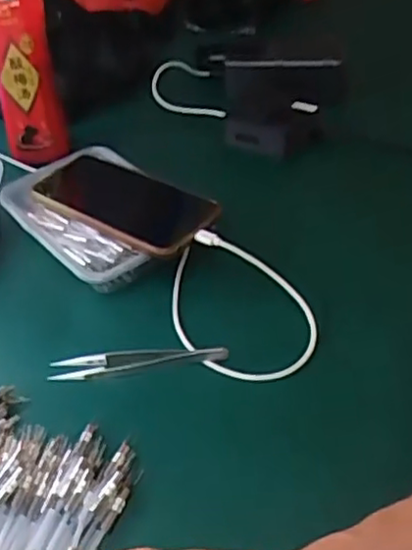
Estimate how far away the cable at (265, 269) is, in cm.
48.6
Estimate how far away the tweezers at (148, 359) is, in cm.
46.8
